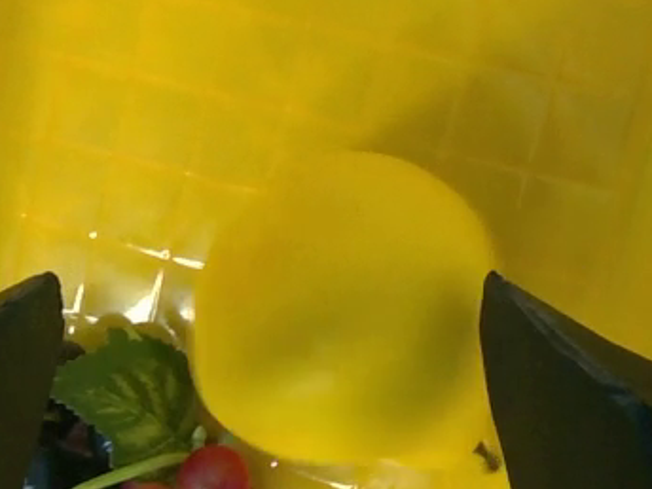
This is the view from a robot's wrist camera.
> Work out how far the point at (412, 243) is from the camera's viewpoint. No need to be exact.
0.16 metres
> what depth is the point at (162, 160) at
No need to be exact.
0.24 metres
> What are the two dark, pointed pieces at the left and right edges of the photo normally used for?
Gripping and picking up objects
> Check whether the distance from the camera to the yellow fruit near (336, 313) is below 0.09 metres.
nope
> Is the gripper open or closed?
Open
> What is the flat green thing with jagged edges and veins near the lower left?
A leaf
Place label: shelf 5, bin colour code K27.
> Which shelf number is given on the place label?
The label gives shelf 5.
